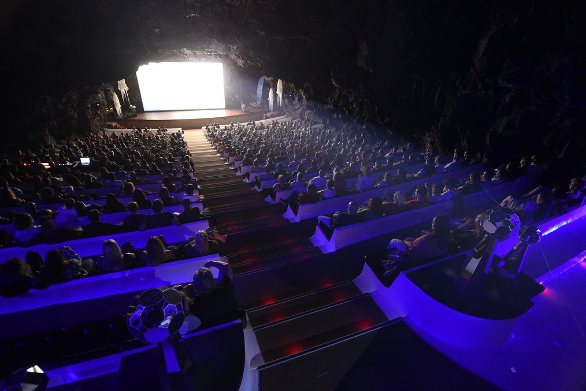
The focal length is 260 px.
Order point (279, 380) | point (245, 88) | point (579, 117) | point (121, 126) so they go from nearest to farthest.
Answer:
point (279, 380), point (579, 117), point (121, 126), point (245, 88)

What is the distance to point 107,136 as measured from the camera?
54.3 ft

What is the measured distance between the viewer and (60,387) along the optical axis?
228 centimetres

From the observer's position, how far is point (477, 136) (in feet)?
39.1

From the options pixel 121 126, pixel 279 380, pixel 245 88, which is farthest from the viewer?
pixel 245 88

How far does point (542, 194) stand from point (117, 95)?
1271 inches

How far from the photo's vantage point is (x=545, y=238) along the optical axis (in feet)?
17.7

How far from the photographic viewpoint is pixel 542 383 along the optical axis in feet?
9.83

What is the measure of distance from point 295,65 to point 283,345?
1847cm

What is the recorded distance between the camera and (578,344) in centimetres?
343

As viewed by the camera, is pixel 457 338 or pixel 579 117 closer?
pixel 457 338

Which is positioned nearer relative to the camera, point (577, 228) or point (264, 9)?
point (577, 228)

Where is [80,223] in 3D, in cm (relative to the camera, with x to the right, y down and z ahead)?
(-466, 62, 584)

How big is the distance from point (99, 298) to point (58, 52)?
16.4 metres

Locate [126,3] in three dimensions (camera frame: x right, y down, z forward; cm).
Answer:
(-749, -864, 1207)

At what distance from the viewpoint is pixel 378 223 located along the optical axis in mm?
5434

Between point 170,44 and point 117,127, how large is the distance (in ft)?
31.4

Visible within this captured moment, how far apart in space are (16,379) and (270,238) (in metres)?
4.41

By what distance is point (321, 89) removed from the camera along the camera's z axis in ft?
63.8

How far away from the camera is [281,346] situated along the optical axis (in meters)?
3.40

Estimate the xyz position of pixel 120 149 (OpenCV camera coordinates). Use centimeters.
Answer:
(-811, -216, 1253)

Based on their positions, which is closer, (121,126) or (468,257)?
(468,257)

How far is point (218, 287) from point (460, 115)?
44.2 ft
